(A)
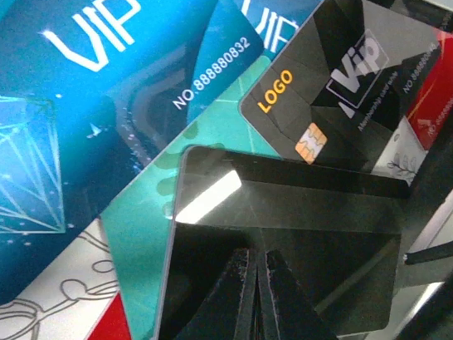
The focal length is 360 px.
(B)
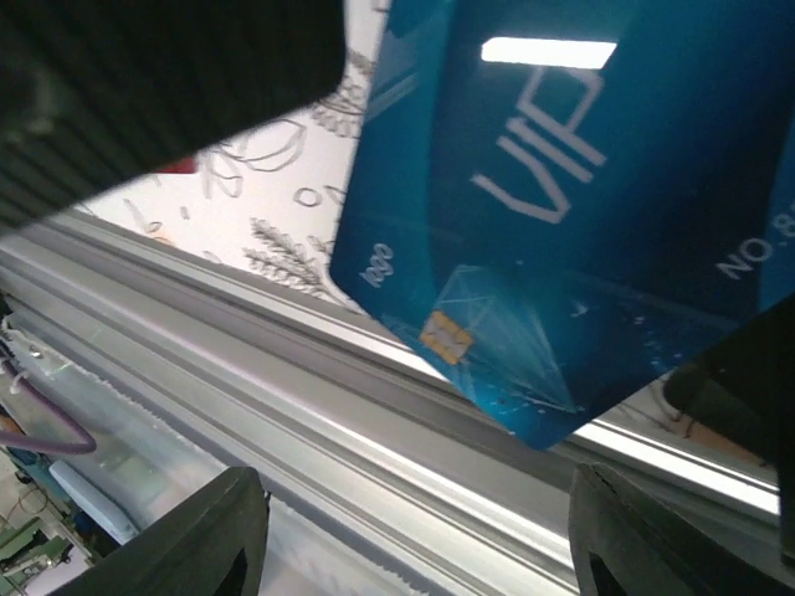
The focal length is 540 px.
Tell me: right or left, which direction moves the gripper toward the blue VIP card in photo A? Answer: Left.
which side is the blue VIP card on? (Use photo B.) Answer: Right.
